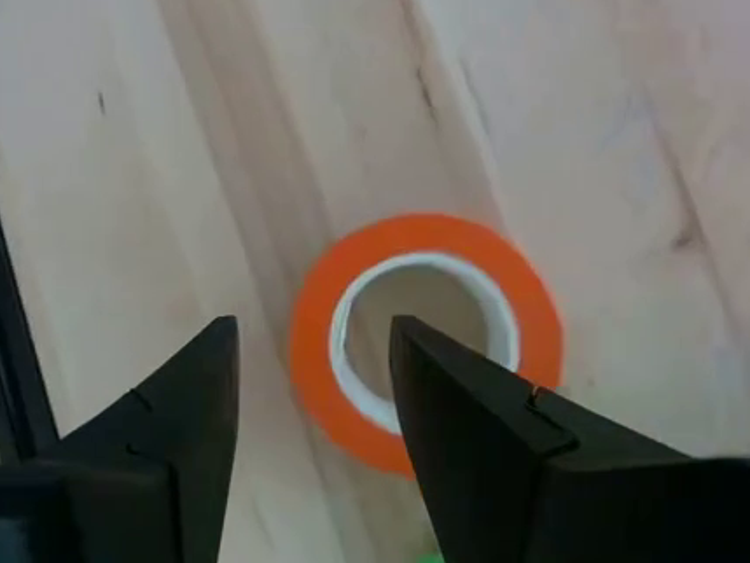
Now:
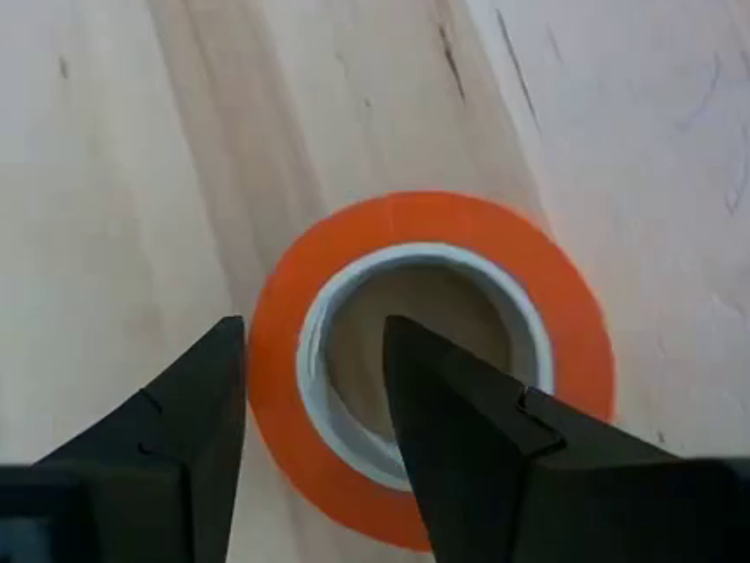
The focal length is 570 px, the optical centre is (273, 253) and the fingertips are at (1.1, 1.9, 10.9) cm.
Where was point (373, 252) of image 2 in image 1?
[379, 258]
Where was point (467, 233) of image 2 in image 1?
[451, 245]
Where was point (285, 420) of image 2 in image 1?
[319, 386]
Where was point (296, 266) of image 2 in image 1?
[325, 272]
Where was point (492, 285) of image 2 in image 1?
[473, 285]
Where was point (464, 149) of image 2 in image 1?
[441, 174]
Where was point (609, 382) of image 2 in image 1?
[558, 353]
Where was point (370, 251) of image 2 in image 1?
[376, 257]
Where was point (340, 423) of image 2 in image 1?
[358, 390]
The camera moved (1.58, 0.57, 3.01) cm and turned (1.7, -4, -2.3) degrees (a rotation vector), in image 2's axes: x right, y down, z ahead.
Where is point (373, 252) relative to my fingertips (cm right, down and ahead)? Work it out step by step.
Same point in image 1: (379, 258)
Lens distortion: small
Corrected for the turn = (379, 258) rotated by (-1.7, 4, 2.3) degrees = (420, 280)
Shift in x = 420 - 373 = 47 px
Pixels from centre = 420 - 273 = 147 px
Depth = (focal length * move right - pixels from centre * move ahead) / shift = (570 * 1.58 - 147 * 3.01) / 47 = (900.6 - 442.47) / 47 = 458.13 / 47 = 9.7 cm
Right of the camera = (x - centre x) * depth / focal length = (373 - 273) * 9.7 / 570 = 1.7 cm
Down from the camera = (y - centre y) * depth / focal length = (252 - 253) * 9.7 / 570 = 0.0 cm
From the fingertips = (right, down, depth) - fingertips = (1.7, 0.0, 9.7) - (1.1, 1.9, 10.9) = (0.6, -1.9, -1.2) cm
Between the fingers? no
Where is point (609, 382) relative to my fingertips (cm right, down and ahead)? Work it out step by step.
Same point in image 1: (558, 353)
Lens distortion: small
Corrected for the turn = (558, 353) rotated by (-1.7, 4, 2.3) degrees = (607, 387)
Shift in y = 387 - 382 = 5 px, too small to triangulate
Estimated depth ≈ 9.9 cm
Right of the camera = (x - centre x) * depth / focal length = (609 - 273) * 9.9 / 570 = 5.8 cm
Down from the camera = (y - centre y) * depth / focal length = (382 - 253) * 9.9 / 570 = 2.2 cm
From the fingertips = (right, down, depth) - fingertips = (5.8, 2.2, 9.9) - (1.1, 1.9, 10.9) = (4.7, 0.3, -1.0) cm
Between the fingers? maybe
